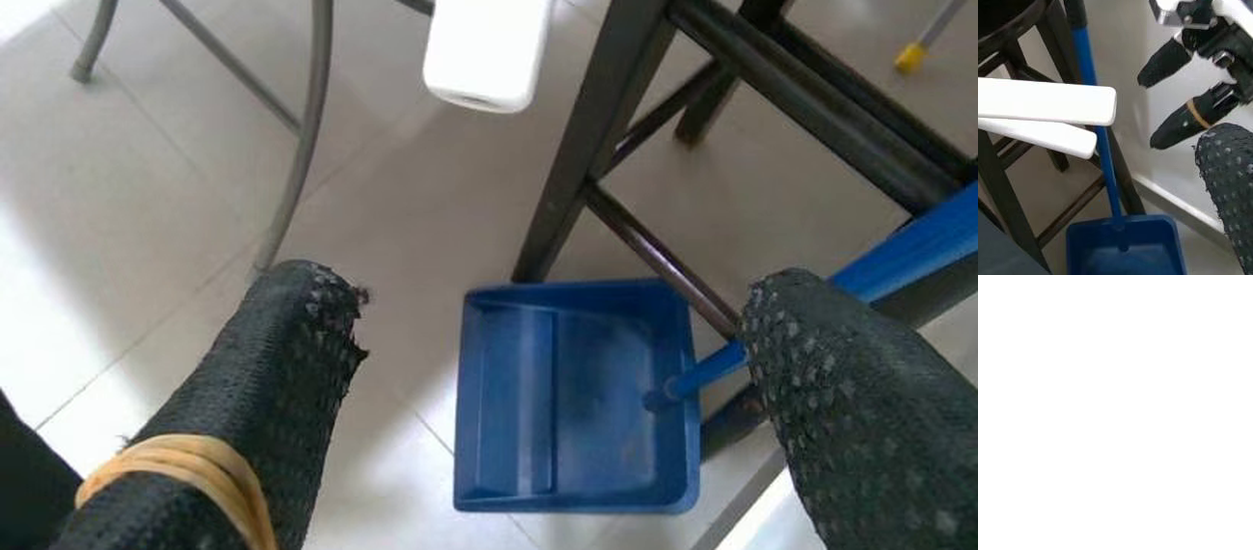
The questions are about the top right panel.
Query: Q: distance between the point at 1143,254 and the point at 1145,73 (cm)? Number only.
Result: 63.6
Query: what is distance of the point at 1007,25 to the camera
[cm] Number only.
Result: 39.2
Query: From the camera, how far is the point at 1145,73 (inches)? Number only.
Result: 14.9
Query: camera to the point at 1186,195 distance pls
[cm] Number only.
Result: 91.9
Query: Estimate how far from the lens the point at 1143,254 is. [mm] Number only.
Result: 922
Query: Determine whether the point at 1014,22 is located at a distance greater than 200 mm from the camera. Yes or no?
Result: yes
